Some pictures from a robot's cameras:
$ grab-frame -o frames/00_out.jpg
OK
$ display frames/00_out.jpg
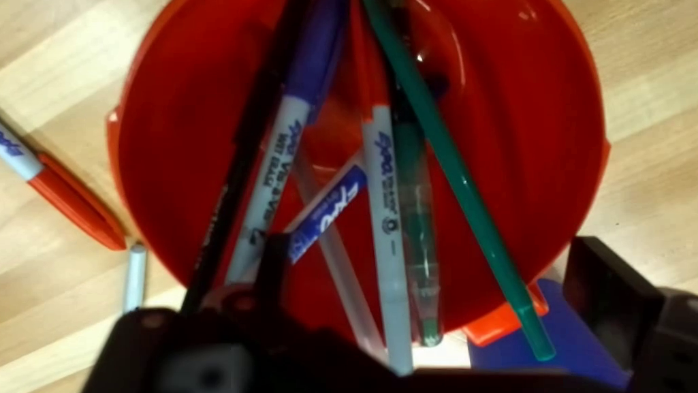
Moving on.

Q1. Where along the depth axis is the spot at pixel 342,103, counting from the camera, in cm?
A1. 20.8

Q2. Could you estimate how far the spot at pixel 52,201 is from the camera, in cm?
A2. 22.7

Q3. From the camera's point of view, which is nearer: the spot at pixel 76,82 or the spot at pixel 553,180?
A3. spot at pixel 553,180

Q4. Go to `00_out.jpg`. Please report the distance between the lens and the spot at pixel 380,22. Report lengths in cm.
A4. 16.9

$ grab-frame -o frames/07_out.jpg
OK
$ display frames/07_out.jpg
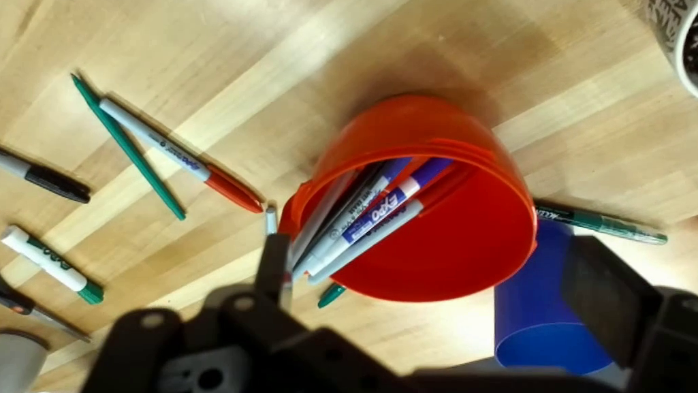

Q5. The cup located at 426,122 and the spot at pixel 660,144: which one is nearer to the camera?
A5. cup located at 426,122

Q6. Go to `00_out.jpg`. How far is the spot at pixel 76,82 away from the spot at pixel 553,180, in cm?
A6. 19.3

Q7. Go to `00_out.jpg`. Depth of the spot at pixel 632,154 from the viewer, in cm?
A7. 23.4

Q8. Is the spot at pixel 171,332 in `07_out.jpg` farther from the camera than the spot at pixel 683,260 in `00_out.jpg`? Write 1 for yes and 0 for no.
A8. 0

